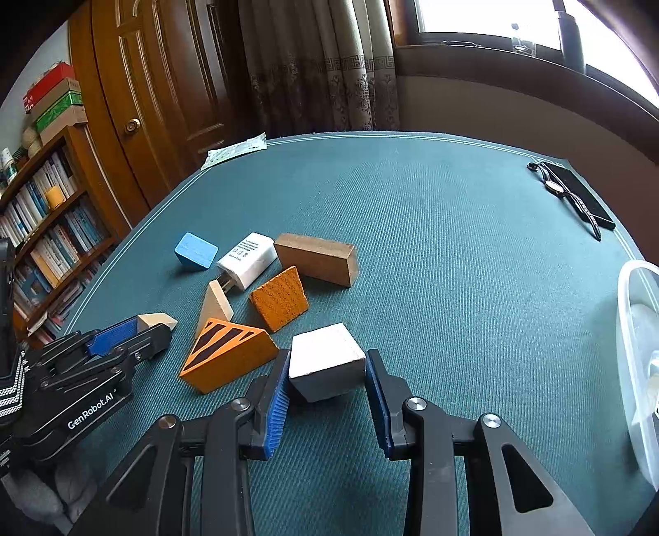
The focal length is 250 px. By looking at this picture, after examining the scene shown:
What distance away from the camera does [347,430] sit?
116 mm

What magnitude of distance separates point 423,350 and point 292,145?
432 mm

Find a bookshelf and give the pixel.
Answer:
(45, 231)

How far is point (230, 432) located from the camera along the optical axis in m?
0.061

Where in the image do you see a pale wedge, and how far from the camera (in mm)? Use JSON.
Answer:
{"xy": [214, 303], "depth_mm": 146}

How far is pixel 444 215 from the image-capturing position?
8.49 inches

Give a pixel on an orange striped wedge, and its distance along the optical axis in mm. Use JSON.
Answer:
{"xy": [227, 355], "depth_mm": 125}

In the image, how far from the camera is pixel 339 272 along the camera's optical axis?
169 millimetres

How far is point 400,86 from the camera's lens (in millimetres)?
618

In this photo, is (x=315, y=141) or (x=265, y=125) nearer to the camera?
(x=315, y=141)

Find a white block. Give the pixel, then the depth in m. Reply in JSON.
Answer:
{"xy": [328, 361], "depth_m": 0.094}

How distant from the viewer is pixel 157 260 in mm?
246

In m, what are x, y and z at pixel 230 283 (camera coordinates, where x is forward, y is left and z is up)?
(0.184, 0.077, 0.005)

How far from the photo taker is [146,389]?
0.467 feet

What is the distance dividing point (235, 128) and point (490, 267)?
1.216 metres

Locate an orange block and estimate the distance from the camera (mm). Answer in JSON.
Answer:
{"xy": [280, 299], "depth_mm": 148}

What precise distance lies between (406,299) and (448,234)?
82 mm

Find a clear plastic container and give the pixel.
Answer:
(639,363)

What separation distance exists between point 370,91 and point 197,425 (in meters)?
0.901

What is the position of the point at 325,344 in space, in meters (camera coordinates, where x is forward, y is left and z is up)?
(0.108, 0.003, -0.023)

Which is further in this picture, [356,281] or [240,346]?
[356,281]

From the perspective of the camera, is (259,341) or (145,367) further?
(145,367)

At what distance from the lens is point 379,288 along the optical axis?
0.172m
